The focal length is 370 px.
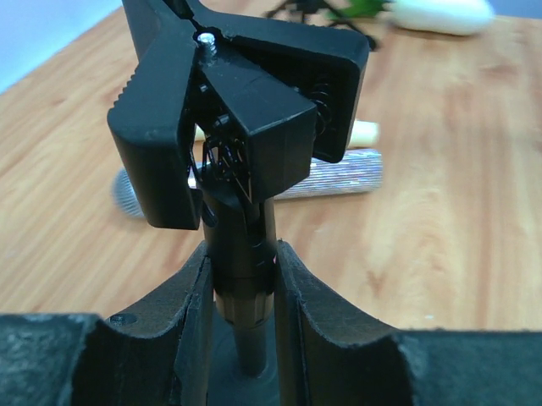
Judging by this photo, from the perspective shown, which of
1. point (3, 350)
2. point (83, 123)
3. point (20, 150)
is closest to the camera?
point (3, 350)

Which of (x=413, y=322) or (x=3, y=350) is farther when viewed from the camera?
(x=413, y=322)

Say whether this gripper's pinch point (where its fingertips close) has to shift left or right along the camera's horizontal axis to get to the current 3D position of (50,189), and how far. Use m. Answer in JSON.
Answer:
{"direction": "left", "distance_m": 0.210}

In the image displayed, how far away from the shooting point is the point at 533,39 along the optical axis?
519 mm

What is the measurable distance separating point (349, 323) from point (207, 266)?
0.173 ft

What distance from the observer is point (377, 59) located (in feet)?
1.618

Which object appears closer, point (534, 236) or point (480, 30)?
point (534, 236)

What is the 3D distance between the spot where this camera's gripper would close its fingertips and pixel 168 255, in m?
0.174

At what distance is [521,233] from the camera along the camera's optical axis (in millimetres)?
317

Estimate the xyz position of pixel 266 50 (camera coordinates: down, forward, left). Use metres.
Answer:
(-0.029, 0.071, 0.001)

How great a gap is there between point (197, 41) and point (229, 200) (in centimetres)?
3.3

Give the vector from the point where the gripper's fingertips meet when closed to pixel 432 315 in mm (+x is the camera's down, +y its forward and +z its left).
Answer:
(63, 123, -127)

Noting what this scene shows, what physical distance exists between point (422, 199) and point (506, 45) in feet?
1.059

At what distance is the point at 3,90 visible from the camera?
1.528 feet

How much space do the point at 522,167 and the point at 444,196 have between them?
0.304 feet

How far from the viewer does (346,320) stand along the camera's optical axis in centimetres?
7.5

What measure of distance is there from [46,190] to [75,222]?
0.192ft

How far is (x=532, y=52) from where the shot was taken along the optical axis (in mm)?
496

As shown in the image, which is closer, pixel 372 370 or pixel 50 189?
pixel 372 370

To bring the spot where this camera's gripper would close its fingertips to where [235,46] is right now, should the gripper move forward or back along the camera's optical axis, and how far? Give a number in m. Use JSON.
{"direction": "back", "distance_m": 0.077}

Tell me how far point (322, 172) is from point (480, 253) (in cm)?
14.3

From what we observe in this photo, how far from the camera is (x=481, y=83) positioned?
455mm

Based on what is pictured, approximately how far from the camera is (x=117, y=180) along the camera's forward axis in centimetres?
31.1

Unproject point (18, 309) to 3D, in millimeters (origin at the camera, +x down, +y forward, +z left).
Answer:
(84, 271, 197)

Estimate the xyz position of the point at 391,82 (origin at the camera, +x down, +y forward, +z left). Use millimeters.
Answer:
(-148, 458, -147)

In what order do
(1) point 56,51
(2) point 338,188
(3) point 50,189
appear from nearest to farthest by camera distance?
(2) point 338,188 → (3) point 50,189 → (1) point 56,51

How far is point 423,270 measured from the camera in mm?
295
